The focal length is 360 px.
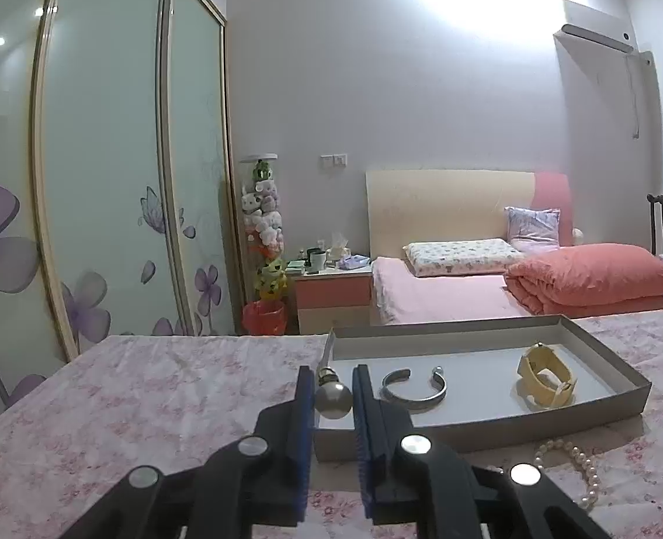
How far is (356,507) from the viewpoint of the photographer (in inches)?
8.30

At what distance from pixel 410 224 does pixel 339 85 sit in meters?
1.05

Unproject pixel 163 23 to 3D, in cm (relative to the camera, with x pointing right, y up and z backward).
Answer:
(-79.5, 118.5, -127.9)

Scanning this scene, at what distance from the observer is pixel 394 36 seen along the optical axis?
2080 mm

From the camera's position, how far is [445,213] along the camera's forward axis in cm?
222.6

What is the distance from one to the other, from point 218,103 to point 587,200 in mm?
2751

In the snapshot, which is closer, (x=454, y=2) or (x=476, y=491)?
(x=476, y=491)

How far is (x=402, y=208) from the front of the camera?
224.3 centimetres

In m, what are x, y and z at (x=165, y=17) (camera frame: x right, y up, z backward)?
(-0.794, 1.221, -1.273)

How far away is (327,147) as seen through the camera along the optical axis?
2.27 meters

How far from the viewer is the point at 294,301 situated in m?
2.24

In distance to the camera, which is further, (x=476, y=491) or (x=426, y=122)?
(x=426, y=122)

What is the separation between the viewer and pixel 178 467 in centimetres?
25.0

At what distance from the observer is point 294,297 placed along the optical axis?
88.09 inches

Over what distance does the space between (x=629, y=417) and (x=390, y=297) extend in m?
1.40

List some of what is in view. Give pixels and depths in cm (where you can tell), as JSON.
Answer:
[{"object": "shallow grey tray", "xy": [621, 370], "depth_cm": 28.3}, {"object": "open silver cuff", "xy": [414, 391], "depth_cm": 35.3}, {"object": "cream watch", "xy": [548, 376]}, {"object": "pearl bracelet", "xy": [581, 465]}]

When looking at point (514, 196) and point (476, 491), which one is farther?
point (514, 196)

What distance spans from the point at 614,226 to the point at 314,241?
2402 mm
